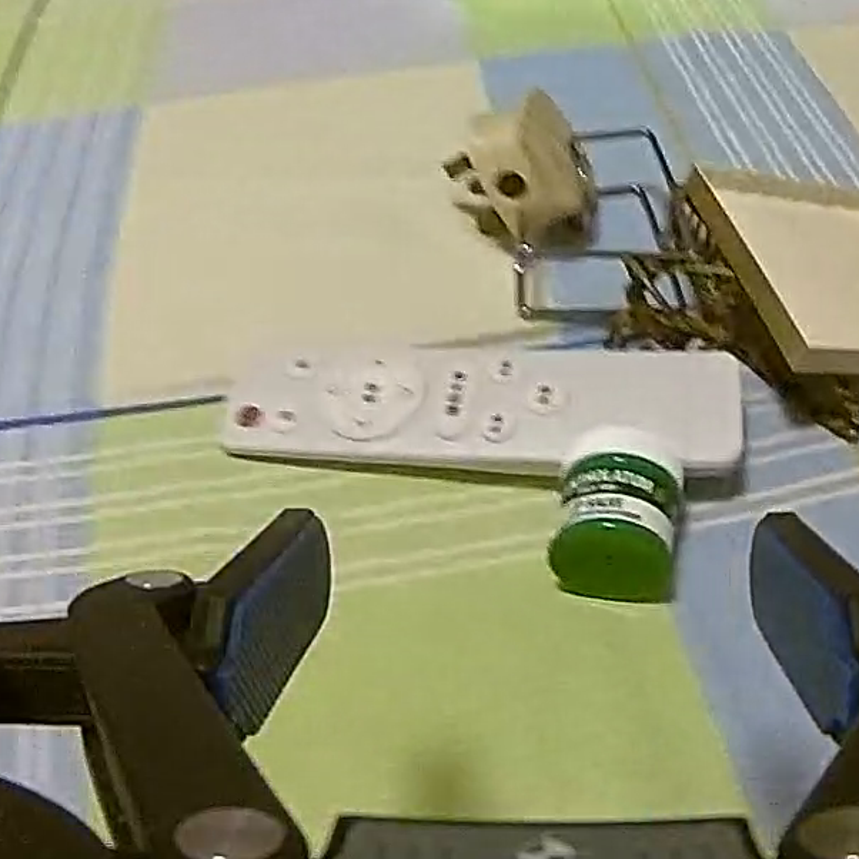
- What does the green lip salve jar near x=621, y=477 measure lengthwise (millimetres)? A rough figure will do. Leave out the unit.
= 44
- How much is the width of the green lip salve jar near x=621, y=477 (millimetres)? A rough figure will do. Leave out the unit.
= 27
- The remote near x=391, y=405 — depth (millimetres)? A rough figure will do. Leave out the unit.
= 290
